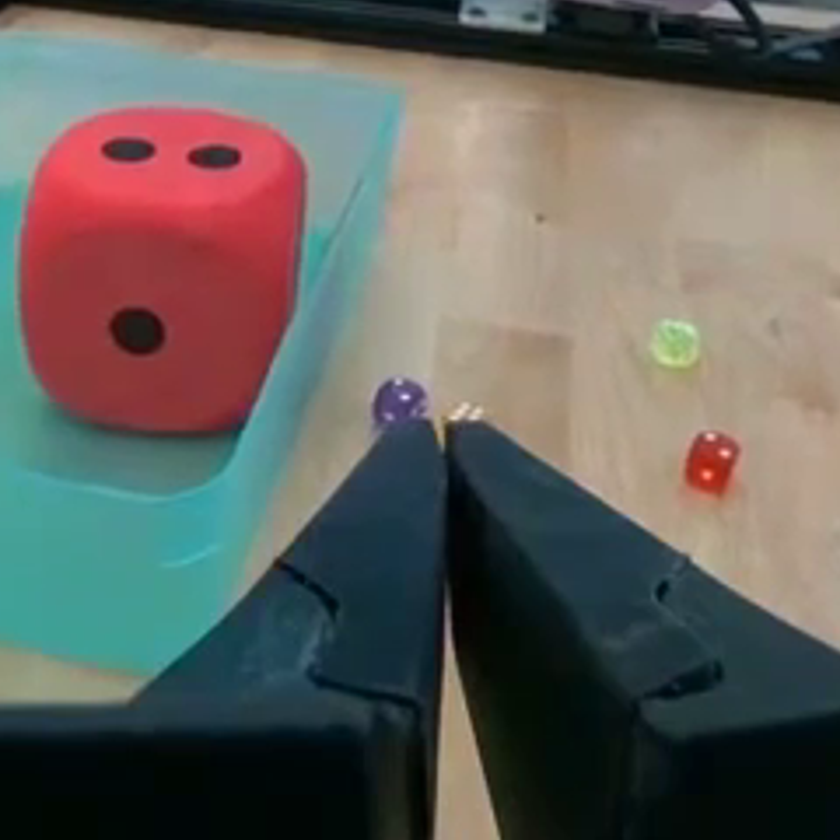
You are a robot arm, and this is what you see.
Input: Would the red die seen at column 162, row 229 be narrow enough for fingers opened to 100 mm?
Output: Yes
Input: right or left: to end up in the horizontal centre of the frame, which way does the red die seen at column 162, row 229 move?
Output: Right
